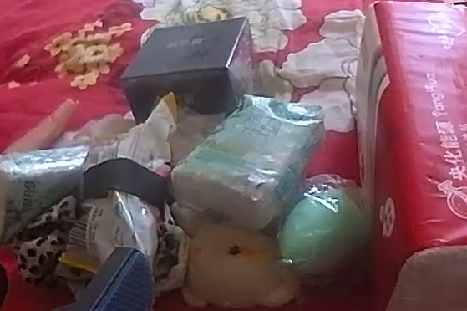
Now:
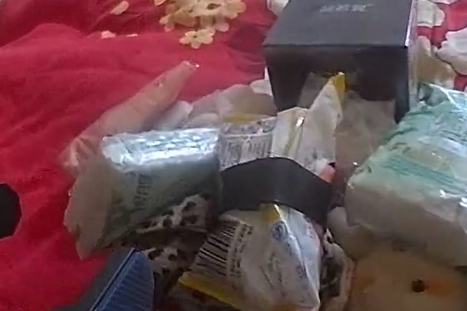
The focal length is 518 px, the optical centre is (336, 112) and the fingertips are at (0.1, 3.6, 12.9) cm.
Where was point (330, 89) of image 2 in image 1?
[162, 105]
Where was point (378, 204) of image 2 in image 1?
[193, 187]
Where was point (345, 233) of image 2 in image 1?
[185, 218]
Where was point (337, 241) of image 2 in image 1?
[179, 223]
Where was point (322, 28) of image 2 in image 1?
[167, 60]
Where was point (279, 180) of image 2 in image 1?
[122, 176]
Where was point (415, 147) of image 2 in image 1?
[220, 141]
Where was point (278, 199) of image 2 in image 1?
[118, 187]
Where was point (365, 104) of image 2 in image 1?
[201, 118]
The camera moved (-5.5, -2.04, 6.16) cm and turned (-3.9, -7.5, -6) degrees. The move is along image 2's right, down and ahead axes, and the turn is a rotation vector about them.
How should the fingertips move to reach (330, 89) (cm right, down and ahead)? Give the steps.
In image 1: (162, 105)
Lens distortion: too large to triangulate
Depth ≈ 22.2 cm
Right of the camera = (x - centre x) · depth / focal length = (330 - 336) · 22.2 / 518 = -0.3 cm
Down from the camera = (y - centre y) · depth / focal length = (89 - 112) · 22.2 / 518 = -1.0 cm
Offset = (right, down, depth) - fingertips = (-0.3, -1.0, 22.2) - (0.1, 3.6, 12.9) = (-0.4, -4.6, 9.3) cm
Would the fingertips close on that exact spot? no
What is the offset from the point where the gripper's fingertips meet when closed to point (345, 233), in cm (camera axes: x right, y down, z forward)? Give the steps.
In image 1: (185, 218)
Lens distortion: too large to triangulate
Depth ≈ 21.7 cm
Right of the camera = (x - centre x) · depth / focal length = (345 - 336) · 21.7 / 518 = 0.4 cm
Down from the camera = (y - centre y) · depth / focal length = (233 - 112) · 21.7 / 518 = 5.1 cm
Offset = (right, down, depth) - fingertips = (0.4, 5.1, 21.7) - (0.1, 3.6, 12.9) = (0.3, 1.5, 8.8) cm
Would the fingertips close on that exact spot? no
